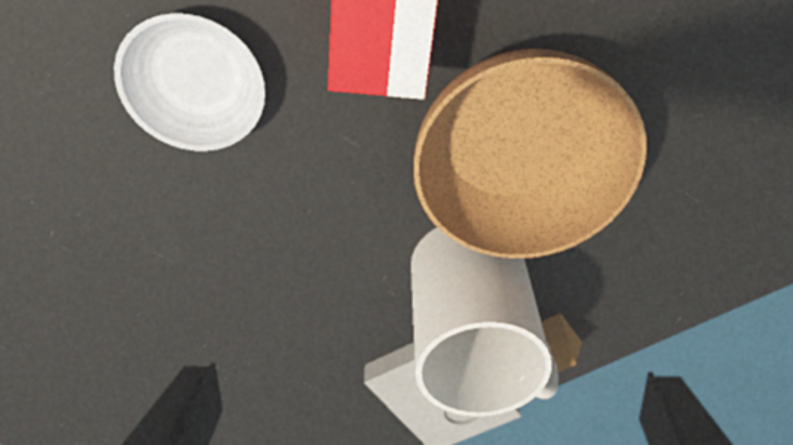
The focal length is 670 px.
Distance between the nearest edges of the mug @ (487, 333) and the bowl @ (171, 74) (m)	0.137 meters
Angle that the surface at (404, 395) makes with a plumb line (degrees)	90°
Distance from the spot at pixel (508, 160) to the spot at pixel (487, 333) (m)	0.124 meters
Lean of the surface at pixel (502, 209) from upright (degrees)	38°
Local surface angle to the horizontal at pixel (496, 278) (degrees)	90°
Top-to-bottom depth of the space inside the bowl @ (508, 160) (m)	0.040 meters
